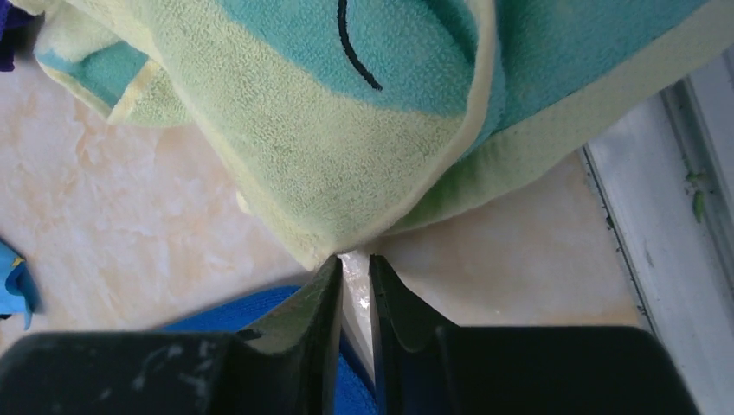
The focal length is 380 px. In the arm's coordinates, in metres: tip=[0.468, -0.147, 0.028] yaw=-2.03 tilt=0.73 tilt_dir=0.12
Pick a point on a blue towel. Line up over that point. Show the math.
Blue towel: pixel (228, 317)
Spot straight below the gripper: (364, 255)
Gap right in the picture ≈ -0.082 m
Gap up in the picture ≈ -0.052 m
Picture right, in the arm's axes = (cos(yaw), sin(yaw)) = (cos(-2.03), sin(-2.03)) = (-0.443, -0.896)
Picture up, in the arm's axes = (-sin(yaw), cos(yaw)) = (0.896, -0.443)
Move = gap right × picture right + gap up × picture up = -0.082 × (-0.443, -0.896) + (-0.052) × (0.896, -0.443) = (-0.010, 0.097) m
Target = tip + move = (0.468, -0.147) + (-0.010, 0.097) = (0.458, -0.050) m
Distance to move = √((-0.010)² + 0.097²) = 0.098 m
Lined up already (within 0.02 m)? 0.098 ≥ 0.02, so no
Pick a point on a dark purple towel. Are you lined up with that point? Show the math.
Dark purple towel: pixel (19, 21)
Spot straight below the gripper: (364, 255)
Gap right in the picture ≈ -0.174 m
Gap up in the picture ≈ 0.098 m
Picture right, in the arm's axes = (cos(yaw), sin(yaw)) = (cos(-2.03), sin(-2.03)) = (-0.443, -0.896)
Picture up, in the arm's axes = (-sin(yaw), cos(yaw)) = (0.896, -0.443)
Move = gap right × picture right + gap up × picture up = -0.174 × (-0.443, -0.896) + 0.098 × (0.896, -0.443) = (0.165, 0.112) m
Target = tip + move = (0.468, -0.147) + (0.165, 0.112) = (0.633, -0.035) m
Distance to move = √(0.165² + 0.112²) = 0.199 m
Lined up (within 0.02 m)? 0.199 ≥ 0.02, so no
